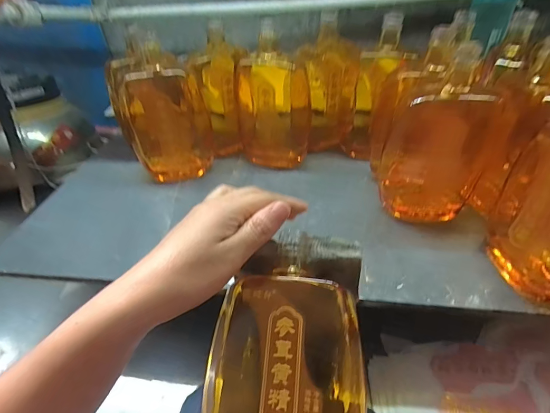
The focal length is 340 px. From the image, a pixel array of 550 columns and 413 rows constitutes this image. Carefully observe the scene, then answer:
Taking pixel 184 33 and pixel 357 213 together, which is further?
pixel 184 33

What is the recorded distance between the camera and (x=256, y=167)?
1.830 ft

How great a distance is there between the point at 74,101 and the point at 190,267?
1005 mm

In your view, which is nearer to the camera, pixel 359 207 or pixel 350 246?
pixel 350 246

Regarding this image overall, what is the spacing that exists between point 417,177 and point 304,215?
0.481 feet

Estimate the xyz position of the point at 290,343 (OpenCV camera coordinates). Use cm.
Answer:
(1.2, 10.2, 25.3)

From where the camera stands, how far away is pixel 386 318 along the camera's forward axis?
0.450 metres

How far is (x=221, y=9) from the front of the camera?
72.2 centimetres

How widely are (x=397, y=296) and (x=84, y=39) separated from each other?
1039mm

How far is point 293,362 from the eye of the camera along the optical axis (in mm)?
248

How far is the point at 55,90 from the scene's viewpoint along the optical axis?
79.6 cm

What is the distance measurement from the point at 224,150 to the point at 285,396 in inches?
17.05

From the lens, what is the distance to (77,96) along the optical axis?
0.999 m

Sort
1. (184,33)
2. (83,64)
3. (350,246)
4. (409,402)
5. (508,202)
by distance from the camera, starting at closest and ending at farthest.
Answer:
(350,246) < (508,202) < (409,402) < (184,33) < (83,64)

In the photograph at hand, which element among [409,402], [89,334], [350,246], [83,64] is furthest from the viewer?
[83,64]

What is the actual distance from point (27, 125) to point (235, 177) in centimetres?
52.5

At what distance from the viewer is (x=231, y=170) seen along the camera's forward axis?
0.551m

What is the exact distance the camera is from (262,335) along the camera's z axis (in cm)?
25.7

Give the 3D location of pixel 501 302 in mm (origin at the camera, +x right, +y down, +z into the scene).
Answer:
(226, 96, 339)

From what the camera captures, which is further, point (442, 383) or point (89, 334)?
point (442, 383)

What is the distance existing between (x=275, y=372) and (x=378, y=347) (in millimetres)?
235

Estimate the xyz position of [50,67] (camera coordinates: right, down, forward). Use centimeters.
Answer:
(-58.8, -36.5, 89.3)

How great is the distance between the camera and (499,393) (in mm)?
378
